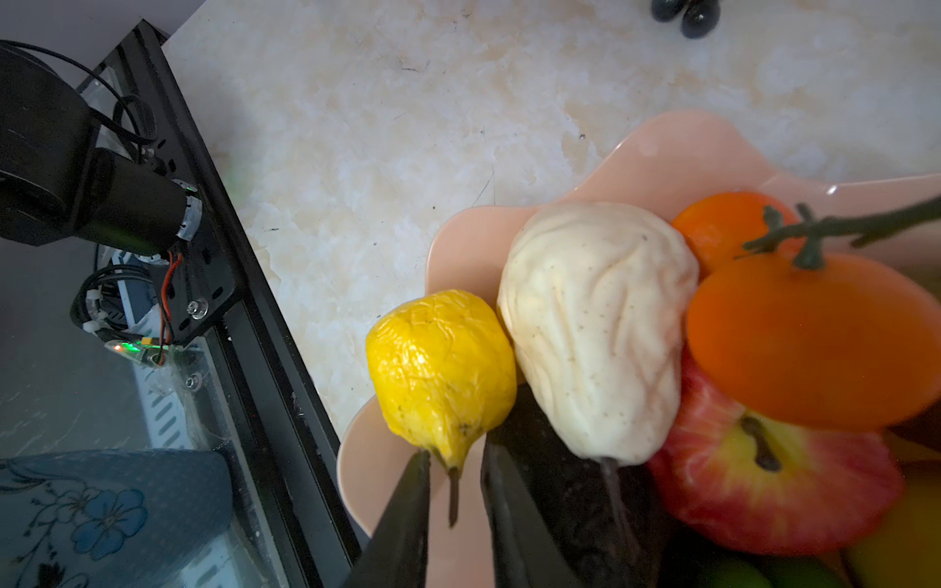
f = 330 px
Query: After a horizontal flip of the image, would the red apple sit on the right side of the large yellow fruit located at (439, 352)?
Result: no
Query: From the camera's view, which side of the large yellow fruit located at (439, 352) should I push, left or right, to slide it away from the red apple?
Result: right
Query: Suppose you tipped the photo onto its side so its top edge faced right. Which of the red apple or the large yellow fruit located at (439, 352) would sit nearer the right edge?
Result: the large yellow fruit
